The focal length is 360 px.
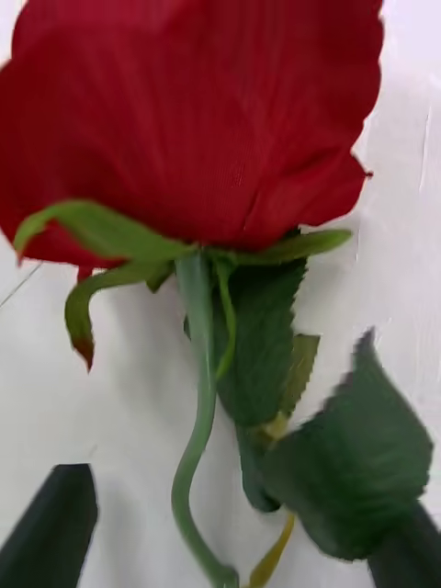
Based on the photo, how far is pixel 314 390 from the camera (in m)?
0.11

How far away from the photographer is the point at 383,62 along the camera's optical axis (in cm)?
11.3

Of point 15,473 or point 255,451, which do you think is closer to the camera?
point 255,451

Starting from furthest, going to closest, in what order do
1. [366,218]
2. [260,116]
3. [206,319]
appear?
[366,218] > [206,319] > [260,116]

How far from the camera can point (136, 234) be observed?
0.220ft

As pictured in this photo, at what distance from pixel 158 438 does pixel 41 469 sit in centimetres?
4.8

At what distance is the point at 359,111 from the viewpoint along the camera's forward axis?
0.249ft

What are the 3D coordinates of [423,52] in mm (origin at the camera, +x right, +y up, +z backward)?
(64, 75, -111)

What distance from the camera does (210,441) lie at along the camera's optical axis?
0.384 feet

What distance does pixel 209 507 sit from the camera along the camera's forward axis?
0.12 meters

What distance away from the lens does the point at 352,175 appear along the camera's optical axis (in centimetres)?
8.7

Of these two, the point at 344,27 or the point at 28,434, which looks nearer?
the point at 344,27

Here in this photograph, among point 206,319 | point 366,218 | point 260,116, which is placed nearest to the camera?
point 260,116

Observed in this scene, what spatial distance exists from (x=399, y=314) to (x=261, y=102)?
76mm

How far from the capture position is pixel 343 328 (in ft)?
0.36

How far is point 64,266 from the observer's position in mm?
134

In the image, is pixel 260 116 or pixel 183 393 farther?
pixel 183 393

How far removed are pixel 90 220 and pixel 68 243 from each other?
11 millimetres

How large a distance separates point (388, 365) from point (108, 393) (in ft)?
0.30

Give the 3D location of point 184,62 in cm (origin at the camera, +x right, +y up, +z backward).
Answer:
(-0.5, 3.5, -5.3)

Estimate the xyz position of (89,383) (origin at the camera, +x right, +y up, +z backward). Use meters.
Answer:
(-0.045, -0.032, -0.129)
